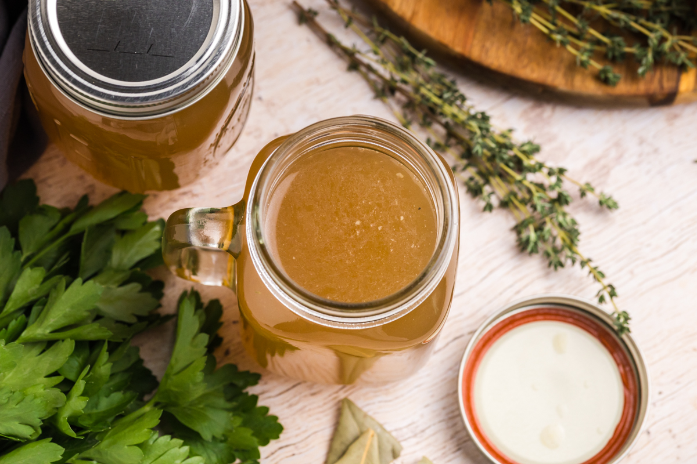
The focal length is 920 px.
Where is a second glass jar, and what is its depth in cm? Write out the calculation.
Position in the image: (299, 310)
Edge pixels: (167, 223), (449, 304)
Apparent size = √((449 − 167)² + (304 − 223)²) = 293 px
True size ≈ 10.4 cm
Distance = focal length × true size ÷ apparent size = 920 × 10.4 ÷ 293 = 32.7 cm
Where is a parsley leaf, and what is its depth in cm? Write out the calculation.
Position in the image: (67, 314)
Edge pixels: (20, 341), (101, 293)
Apparent size = √((101 − 20)² + (341 − 293)²) = 94 px
True size ≈ 3.6 cm
Distance = focal length × true size ÷ apparent size = 920 × 3.6 ÷ 94 = 35.2 cm
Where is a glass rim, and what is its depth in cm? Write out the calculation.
Position in the image: (372, 307)
Edge pixels: (331, 321), (376, 119)
Apparent size = √((376 − 331)² + (321 − 119)²) = 207 px
True size ≈ 7.0 cm
Distance = focal length × true size ÷ apparent size = 920 × 7.0 ÷ 207 = 31.1 cm
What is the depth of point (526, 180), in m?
0.411
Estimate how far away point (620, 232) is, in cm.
42.5
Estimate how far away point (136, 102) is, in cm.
32.0
